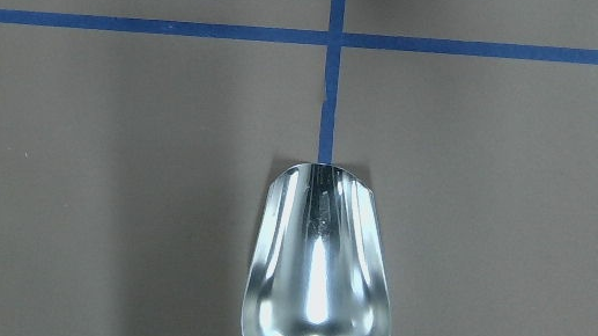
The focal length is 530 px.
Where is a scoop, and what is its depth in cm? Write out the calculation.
Location: (316, 300)
Edge pixels: (249, 272), (384, 272)
Apparent span = 384 - 249 = 135 px
True span ~ 9.1 cm
Distance from the camera = focal length * true span / apparent span = 530 * 9.1 / 135 = 35.7 cm
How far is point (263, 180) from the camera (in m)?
0.386
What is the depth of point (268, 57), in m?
0.383
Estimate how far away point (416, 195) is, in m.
0.378
